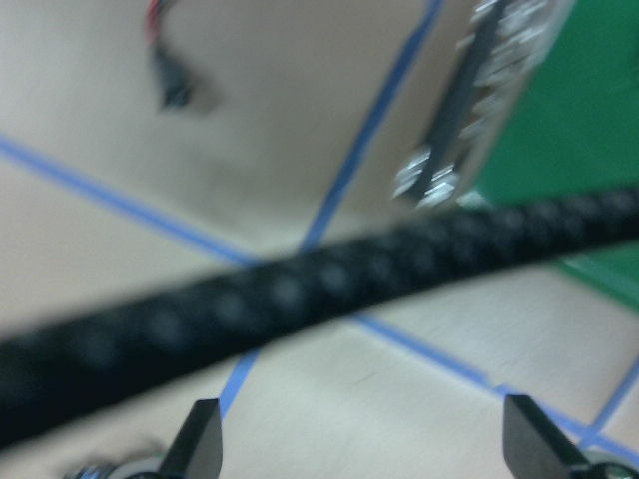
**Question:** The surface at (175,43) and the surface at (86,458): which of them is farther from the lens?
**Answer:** surface at (86,458)

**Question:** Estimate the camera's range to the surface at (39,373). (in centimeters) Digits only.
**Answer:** 15.9

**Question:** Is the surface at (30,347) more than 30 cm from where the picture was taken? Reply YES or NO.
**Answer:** NO.

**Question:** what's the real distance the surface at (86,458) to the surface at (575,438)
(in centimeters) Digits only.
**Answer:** 34.4

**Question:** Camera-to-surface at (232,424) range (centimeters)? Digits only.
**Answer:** 31.9

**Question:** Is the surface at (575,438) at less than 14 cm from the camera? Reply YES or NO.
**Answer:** NO.

